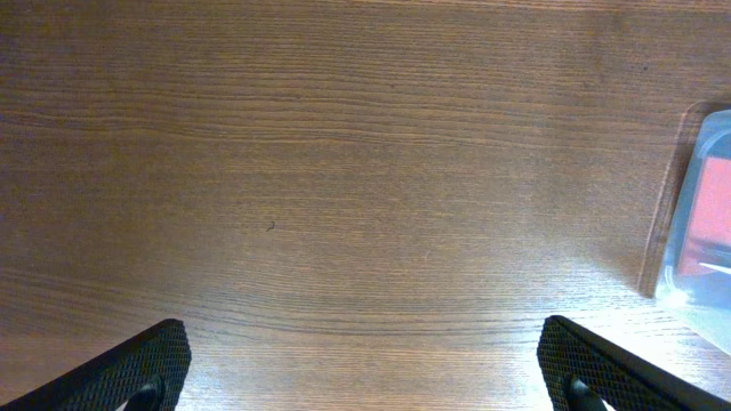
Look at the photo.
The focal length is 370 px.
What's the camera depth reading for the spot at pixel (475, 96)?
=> 0.289 metres
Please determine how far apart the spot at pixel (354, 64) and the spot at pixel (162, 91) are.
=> 0.151 metres
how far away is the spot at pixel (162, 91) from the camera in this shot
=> 0.287 metres
